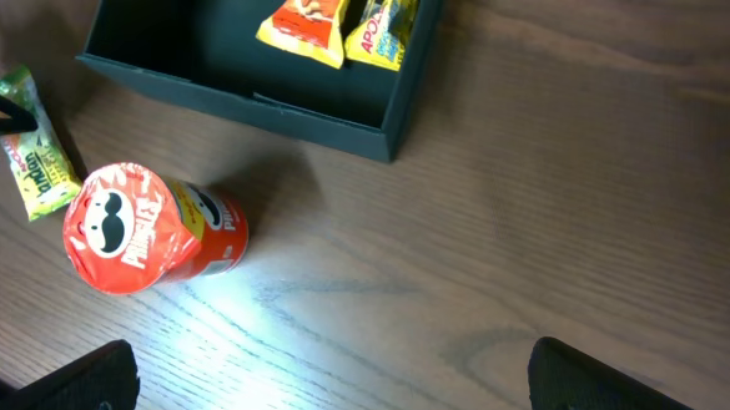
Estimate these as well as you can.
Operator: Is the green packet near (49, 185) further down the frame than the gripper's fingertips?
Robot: No.
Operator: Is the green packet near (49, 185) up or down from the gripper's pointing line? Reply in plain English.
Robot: Shift down.
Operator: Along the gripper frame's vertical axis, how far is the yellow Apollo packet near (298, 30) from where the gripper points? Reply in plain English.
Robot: Move the gripper 76 millimetres up.
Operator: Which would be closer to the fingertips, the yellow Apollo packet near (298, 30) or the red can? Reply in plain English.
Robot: It would be the red can.
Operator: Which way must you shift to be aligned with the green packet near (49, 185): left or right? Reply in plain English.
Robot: From what I can see, left.
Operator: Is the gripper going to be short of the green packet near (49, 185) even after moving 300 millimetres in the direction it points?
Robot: No
